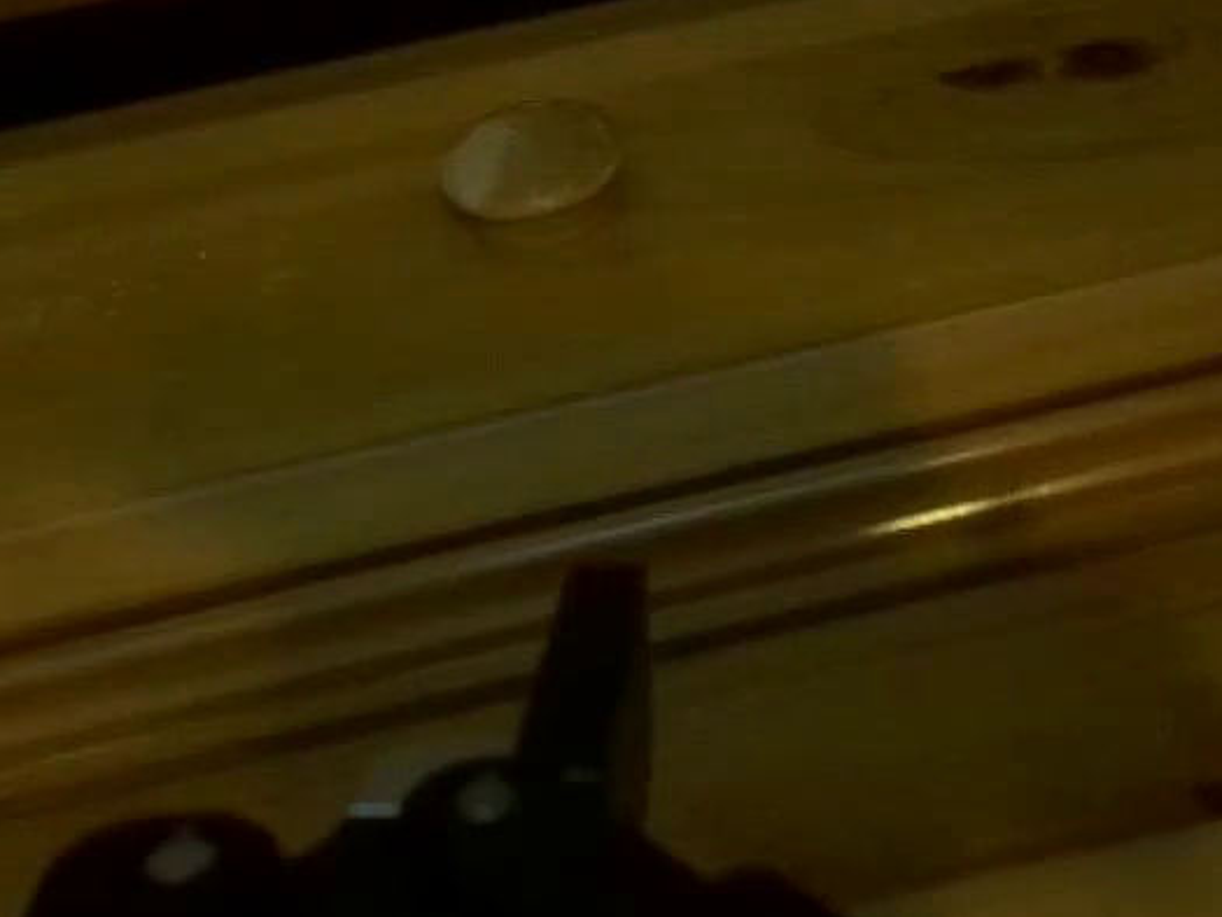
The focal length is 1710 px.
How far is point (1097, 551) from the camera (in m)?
0.338
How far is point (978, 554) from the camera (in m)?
0.336
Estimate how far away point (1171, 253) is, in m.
0.379
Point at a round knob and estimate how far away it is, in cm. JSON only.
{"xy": [530, 159], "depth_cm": 41.2}
